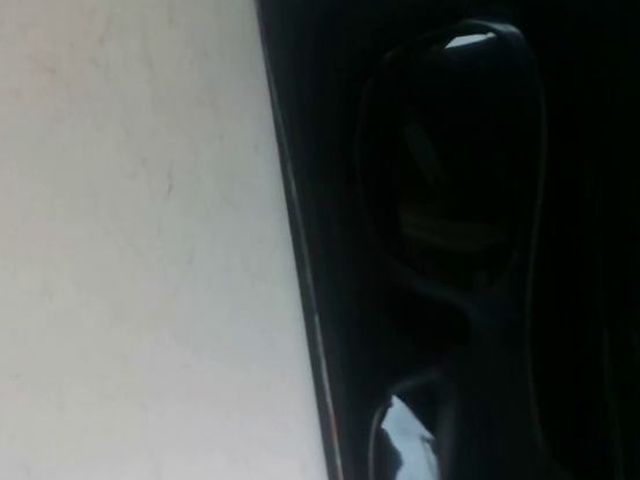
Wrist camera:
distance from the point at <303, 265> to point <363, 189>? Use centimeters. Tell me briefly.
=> Close to 2.5 cm.
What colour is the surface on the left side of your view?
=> It is a pale greyish white.
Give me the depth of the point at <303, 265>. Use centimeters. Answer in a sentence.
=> I'd say 17.8 cm.
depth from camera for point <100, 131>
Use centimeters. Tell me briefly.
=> Approximately 17.3 cm.
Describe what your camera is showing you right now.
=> A pale, slightly scuffed surface fills the left side of the view, and a very dark area with a straight edge fills the right. Against the dark area is what looks like a pair of dark glasses turned on end, with bright reflections in the lenses. The picture is rather blurry and the dark side is hard to make out.
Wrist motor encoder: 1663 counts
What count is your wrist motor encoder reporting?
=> 1663 counts.
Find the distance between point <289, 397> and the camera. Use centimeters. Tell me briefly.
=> About 18.3 cm from the camera.
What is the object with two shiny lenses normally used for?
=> Shielding the eyes or helping someone see.
